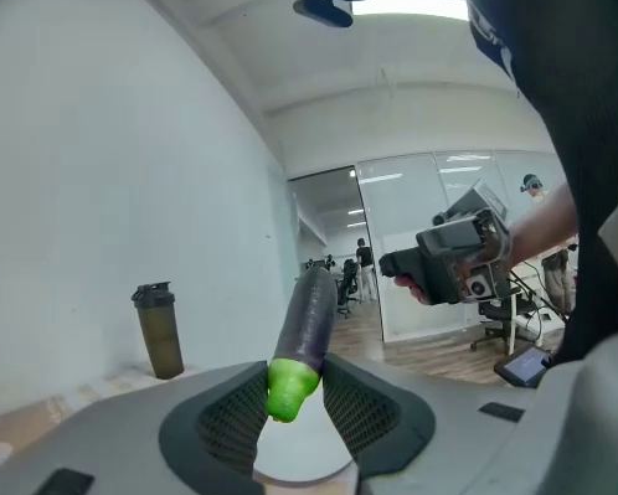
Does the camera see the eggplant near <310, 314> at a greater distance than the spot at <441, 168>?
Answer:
No.
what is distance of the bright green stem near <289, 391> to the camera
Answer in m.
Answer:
0.09 meters.
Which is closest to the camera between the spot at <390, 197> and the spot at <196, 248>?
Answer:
The spot at <196, 248>.
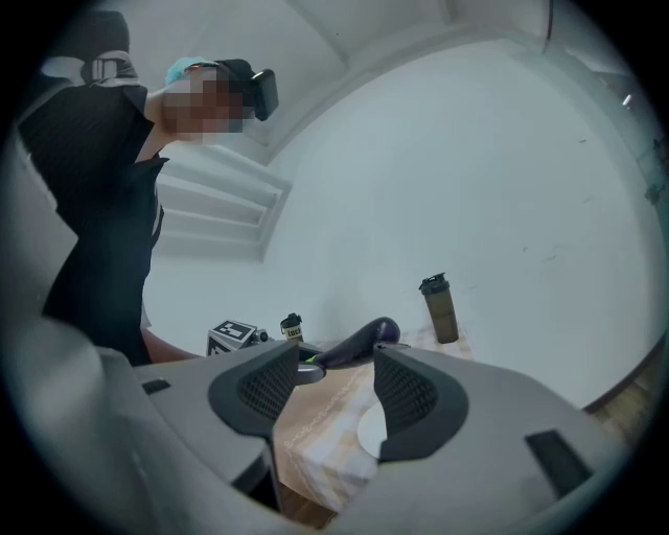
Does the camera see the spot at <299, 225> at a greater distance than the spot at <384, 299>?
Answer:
Yes.
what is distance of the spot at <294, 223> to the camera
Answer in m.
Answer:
1.08 meters.
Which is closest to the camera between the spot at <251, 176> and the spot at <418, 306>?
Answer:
The spot at <418, 306>.
